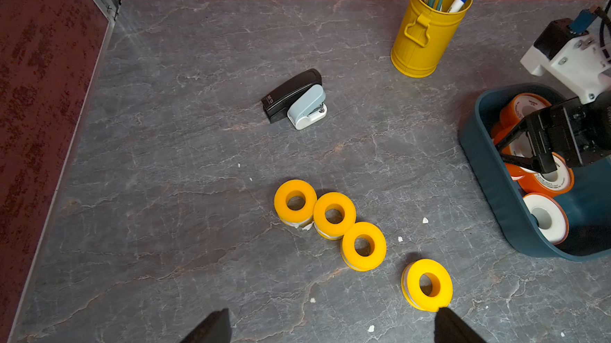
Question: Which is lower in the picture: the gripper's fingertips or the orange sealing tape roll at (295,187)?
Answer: the gripper's fingertips

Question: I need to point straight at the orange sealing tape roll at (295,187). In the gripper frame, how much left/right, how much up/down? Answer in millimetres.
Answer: left: 49, then down: 57

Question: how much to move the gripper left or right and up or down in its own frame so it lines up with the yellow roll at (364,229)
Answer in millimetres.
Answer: right: 45, then down: 98

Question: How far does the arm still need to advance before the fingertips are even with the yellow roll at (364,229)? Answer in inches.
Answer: 7.5

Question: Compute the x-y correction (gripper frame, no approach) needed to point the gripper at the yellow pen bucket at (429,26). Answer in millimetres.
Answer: right: 150, then up: 134

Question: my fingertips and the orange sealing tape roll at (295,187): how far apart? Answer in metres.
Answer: 0.239

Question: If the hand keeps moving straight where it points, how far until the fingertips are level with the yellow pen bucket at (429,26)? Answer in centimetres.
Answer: 35.8

